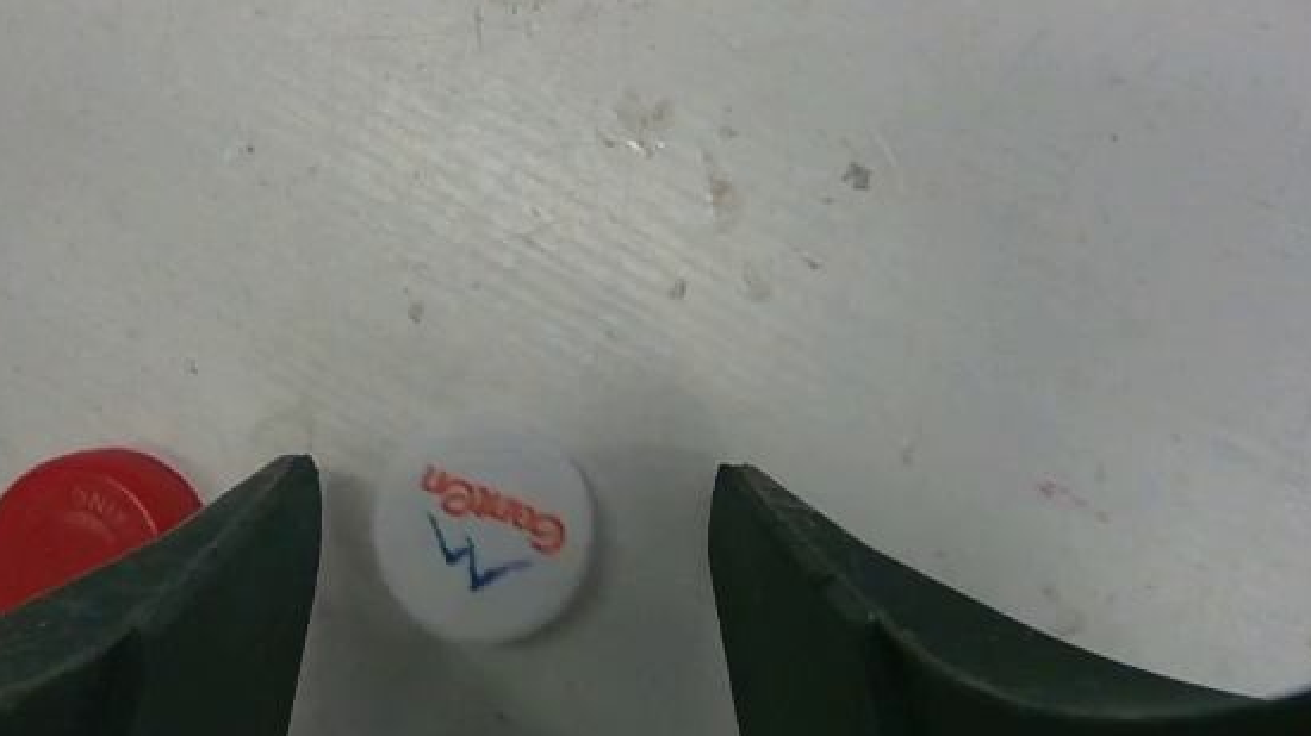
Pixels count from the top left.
- Trimming the picture from its right side, which would disappear sooner: the white cap at <482, 537> or the red cap at <79, 520>?
A) the white cap B) the red cap
- A
- Looking from the camera, should the label 'the red cap at <79, 520> is on the left of the white cap at <482, 537>' be rejected?
A) yes B) no
- B
